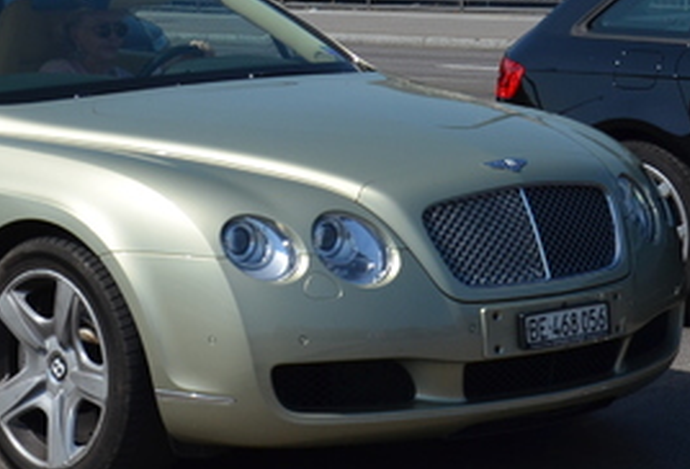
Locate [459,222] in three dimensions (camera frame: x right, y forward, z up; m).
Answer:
(0.28, 5.82, 0.03)

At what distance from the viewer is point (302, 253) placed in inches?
223

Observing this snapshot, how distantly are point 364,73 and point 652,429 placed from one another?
1353mm

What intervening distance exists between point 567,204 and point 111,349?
4.06 ft

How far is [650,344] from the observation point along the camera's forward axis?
6.37m

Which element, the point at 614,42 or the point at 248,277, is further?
the point at 614,42

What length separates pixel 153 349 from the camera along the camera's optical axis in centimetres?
575

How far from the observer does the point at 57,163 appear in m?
5.97

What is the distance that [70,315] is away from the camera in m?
5.94

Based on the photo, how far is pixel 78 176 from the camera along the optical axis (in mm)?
5896

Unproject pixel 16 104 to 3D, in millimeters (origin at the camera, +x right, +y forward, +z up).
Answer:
(-899, 6368, 355)

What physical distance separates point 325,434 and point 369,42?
2314cm

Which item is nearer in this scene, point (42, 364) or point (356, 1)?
point (42, 364)

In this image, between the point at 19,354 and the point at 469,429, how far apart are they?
1.19 m

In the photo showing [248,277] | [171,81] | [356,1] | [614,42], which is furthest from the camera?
[356,1]

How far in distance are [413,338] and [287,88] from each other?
1.19 meters

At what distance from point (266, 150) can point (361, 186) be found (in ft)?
0.98

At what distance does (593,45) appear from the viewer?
899cm

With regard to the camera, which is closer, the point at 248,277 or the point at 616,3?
the point at 248,277

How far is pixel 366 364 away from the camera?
5.77m

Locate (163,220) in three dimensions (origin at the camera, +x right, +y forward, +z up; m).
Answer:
(-0.44, 5.71, 0.03)

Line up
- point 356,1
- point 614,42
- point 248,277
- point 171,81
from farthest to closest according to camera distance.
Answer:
point 356,1, point 614,42, point 171,81, point 248,277

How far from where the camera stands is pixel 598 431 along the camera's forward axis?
6.85 m
